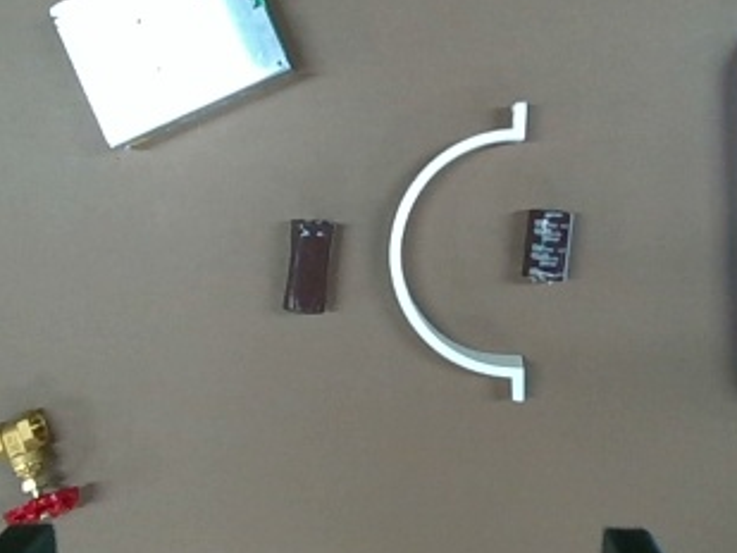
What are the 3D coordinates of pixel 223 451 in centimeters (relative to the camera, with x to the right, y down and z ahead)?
(-10.3, 12.4, 66.5)

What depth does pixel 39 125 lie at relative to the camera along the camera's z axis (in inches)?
25.26

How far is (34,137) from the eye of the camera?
64.3 cm

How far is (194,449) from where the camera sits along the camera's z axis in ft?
2.184

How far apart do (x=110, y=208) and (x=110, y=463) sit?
182 millimetres

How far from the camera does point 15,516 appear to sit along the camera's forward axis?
0.654 metres

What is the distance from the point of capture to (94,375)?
662 millimetres

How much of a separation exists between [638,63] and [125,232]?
37.2 centimetres

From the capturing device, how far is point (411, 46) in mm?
623

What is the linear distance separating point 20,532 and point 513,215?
1.699 ft

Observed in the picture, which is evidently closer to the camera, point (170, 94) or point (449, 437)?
point (170, 94)

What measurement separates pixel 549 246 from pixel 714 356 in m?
0.147

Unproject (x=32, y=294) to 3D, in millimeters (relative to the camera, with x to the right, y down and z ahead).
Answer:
(-237, 12, 657)

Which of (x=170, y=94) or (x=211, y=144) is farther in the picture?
(x=211, y=144)

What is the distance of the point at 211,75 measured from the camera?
593mm

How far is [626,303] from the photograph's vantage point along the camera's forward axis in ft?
2.092

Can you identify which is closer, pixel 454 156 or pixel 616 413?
pixel 454 156

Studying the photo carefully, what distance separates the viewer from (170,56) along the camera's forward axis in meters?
0.593

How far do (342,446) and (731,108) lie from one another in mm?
356

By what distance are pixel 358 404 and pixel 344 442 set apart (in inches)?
1.16

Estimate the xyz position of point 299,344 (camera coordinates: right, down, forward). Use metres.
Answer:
(-0.048, 0.047, 0.652)
